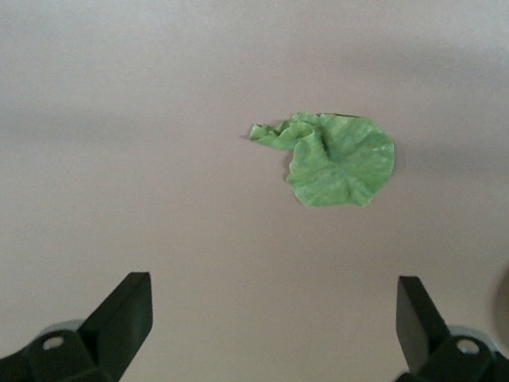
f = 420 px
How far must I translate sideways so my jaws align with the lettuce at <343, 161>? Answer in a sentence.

That's 2.1 in to the right.

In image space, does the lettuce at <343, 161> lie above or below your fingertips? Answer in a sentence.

The lettuce at <343, 161> appears above the fingertips in the image.

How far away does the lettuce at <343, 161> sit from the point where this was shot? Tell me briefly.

17.4 in, roughly.

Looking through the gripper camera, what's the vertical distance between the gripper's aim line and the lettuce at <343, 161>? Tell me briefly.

0.5 in up in the wrist view.

